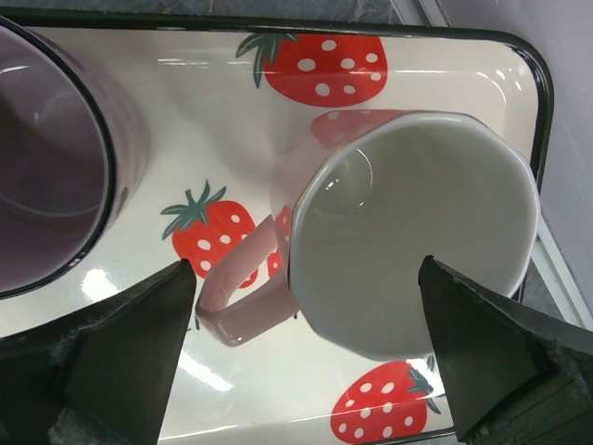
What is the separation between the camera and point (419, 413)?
28.2 cm

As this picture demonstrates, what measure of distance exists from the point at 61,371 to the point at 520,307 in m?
0.100

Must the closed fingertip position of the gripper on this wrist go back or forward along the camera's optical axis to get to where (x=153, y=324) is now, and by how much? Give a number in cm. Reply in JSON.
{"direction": "back", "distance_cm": 3.9}

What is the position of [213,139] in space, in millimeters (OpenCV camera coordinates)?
(-44, -44, 214)

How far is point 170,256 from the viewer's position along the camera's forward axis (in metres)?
0.227

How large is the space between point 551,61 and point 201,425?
30.2 centimetres

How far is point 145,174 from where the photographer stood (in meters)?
0.212

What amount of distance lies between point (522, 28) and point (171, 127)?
19.7 cm

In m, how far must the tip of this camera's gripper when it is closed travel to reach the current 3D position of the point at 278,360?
0.130

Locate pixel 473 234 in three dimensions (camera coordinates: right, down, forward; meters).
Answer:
(0.071, 0.005, 0.157)

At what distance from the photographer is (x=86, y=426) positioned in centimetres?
7.9

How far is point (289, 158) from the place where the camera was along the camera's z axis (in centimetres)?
22.0

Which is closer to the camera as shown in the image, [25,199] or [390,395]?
[25,199]

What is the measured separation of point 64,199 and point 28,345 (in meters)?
0.148

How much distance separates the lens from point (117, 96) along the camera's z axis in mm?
193

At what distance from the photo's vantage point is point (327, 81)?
0.214m

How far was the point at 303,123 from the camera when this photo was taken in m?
0.219

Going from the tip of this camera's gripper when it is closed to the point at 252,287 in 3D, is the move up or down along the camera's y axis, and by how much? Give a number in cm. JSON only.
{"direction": "down", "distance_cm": 2.1}

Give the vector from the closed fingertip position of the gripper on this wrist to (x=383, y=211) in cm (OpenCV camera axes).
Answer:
(4.1, -2.3, 5.8)

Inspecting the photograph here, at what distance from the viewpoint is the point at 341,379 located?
269 mm

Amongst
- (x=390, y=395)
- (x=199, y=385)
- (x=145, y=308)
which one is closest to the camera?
(x=145, y=308)

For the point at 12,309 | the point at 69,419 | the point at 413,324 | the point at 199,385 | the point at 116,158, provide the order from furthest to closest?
the point at 199,385 > the point at 12,309 > the point at 413,324 > the point at 116,158 > the point at 69,419

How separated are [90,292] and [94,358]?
162 millimetres

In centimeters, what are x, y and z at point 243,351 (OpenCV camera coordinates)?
(-3.3, 8.1, 25.1)

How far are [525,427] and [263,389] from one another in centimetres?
20.8

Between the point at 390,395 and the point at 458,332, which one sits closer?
the point at 458,332

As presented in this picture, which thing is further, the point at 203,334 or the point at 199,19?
the point at 203,334
